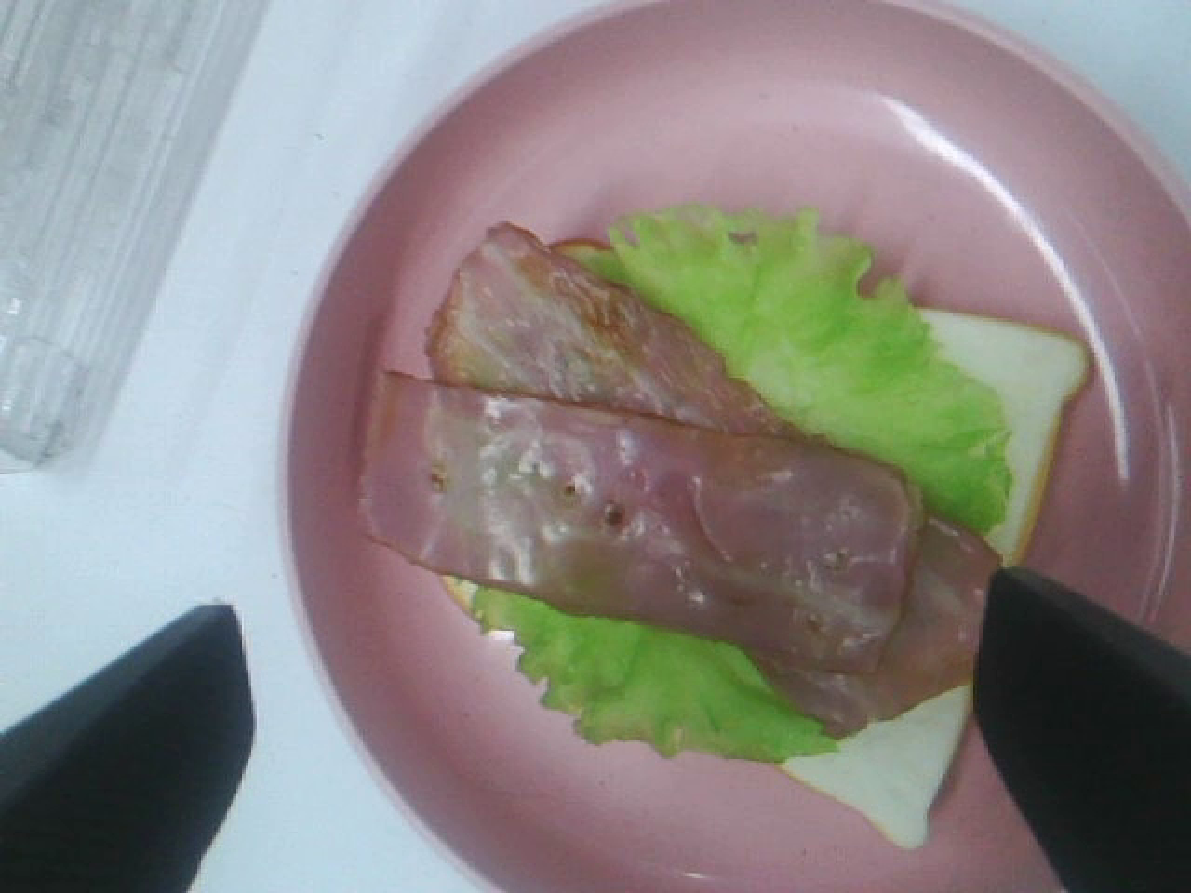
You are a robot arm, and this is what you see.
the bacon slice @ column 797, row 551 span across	1.7 inches
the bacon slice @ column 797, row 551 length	4.7 inches
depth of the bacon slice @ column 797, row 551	7.4 inches
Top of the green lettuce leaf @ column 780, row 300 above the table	1.1 inches
